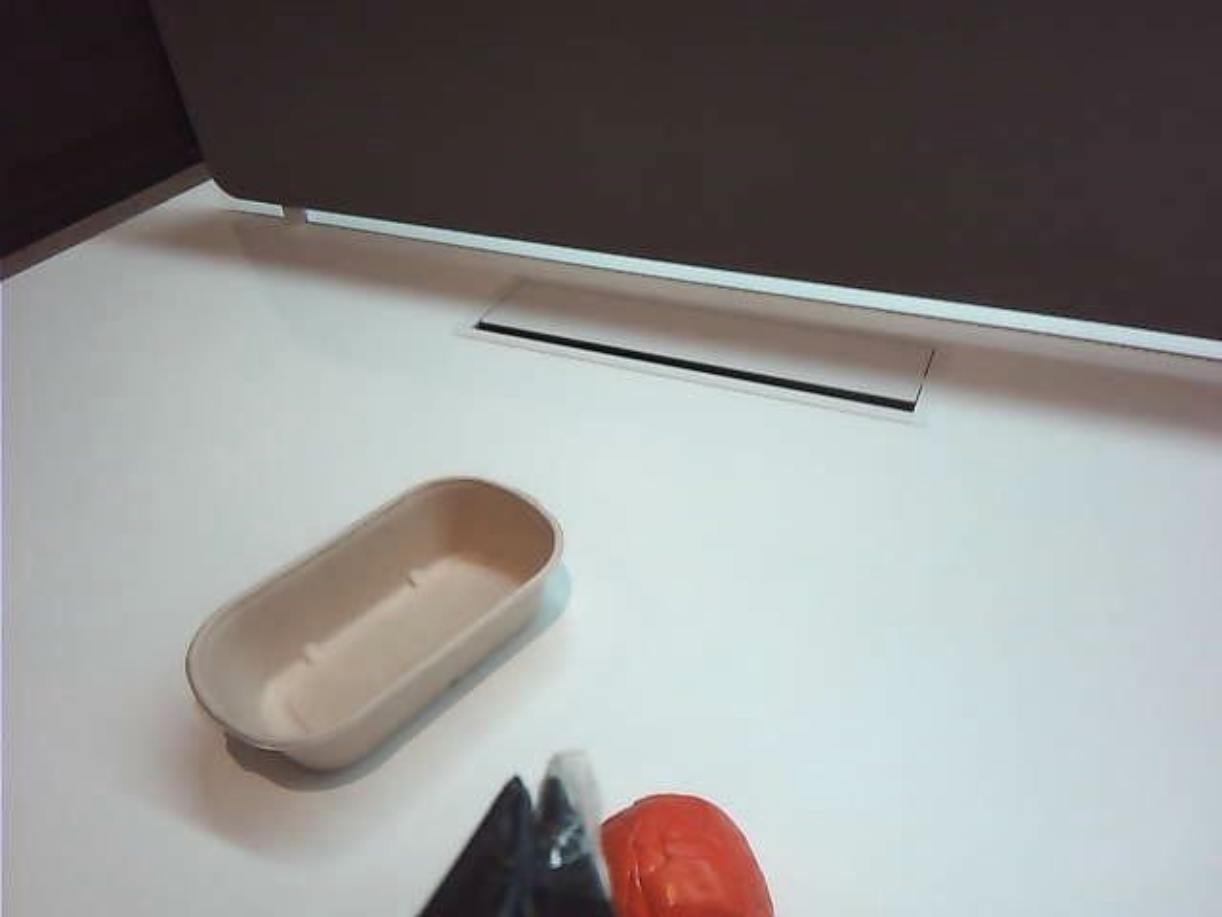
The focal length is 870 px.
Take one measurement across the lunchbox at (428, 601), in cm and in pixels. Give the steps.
True span: about 18.5 cm
Edge pixels: (223, 732), (553, 522)
Apparent span = sqrt((553 - 223)^2 + (732 - 522)^2) = 391 px
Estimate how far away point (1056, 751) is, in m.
0.401
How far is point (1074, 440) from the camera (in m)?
0.582
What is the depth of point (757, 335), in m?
0.716
